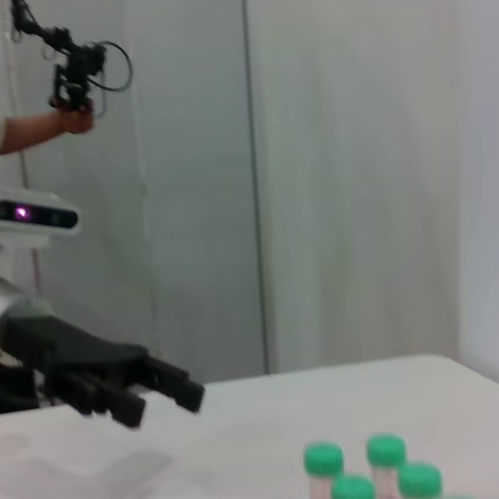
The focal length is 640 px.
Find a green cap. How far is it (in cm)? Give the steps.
Location: (323, 459)
Endpoints: (304, 460), (342, 460)
Apparent size = 342 - 304 = 38 px
Physical size ~ 2.0 cm
Distance = focal length * physical size / apparent size = 640 * 2.0 / 38 = 33.7 cm
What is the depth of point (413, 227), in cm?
128.2
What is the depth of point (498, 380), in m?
0.792
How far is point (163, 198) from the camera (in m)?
2.155
